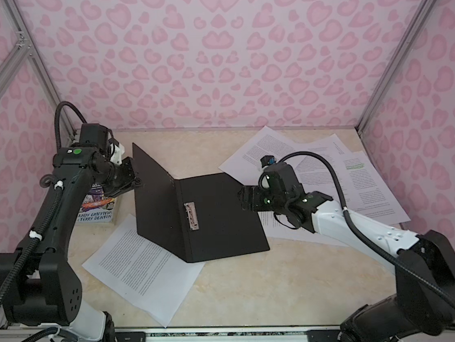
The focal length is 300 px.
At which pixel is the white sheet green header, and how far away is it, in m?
(373, 196), 1.030 m
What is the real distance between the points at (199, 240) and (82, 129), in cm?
48.0
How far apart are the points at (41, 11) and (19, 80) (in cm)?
21.8
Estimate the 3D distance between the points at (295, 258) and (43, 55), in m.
1.027
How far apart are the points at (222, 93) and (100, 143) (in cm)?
59.2
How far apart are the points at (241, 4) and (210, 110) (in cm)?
41.2
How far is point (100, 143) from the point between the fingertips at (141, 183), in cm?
19.5
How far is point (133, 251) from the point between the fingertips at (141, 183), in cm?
22.7
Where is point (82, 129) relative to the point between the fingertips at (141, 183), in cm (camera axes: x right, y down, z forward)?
-9.4, -13.3, -17.1
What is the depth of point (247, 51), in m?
1.016
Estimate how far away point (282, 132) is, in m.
1.235
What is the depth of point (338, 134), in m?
1.220
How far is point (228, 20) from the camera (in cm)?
93.9
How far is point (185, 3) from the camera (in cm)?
90.1
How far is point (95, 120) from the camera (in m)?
1.232
